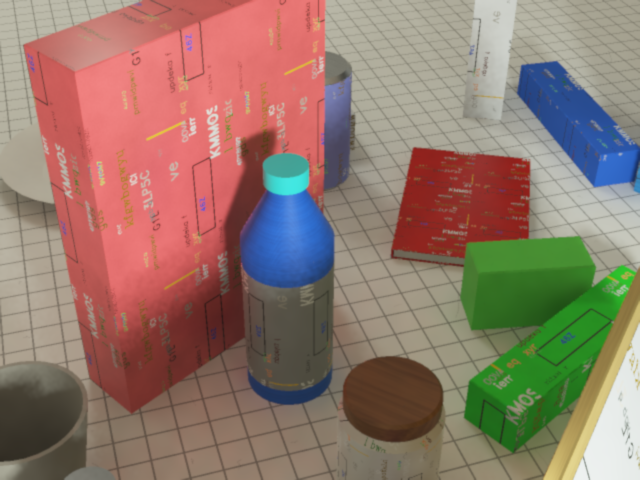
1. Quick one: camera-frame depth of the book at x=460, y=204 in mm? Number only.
894
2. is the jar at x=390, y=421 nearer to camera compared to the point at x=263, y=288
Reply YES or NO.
YES
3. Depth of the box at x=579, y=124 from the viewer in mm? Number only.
960
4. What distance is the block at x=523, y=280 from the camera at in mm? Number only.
744
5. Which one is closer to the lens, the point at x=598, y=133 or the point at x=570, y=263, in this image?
point at x=570, y=263
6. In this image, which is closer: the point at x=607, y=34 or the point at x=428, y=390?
point at x=428, y=390
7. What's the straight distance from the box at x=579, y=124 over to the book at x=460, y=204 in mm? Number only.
167
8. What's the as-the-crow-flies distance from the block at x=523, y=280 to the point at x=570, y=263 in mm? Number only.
39
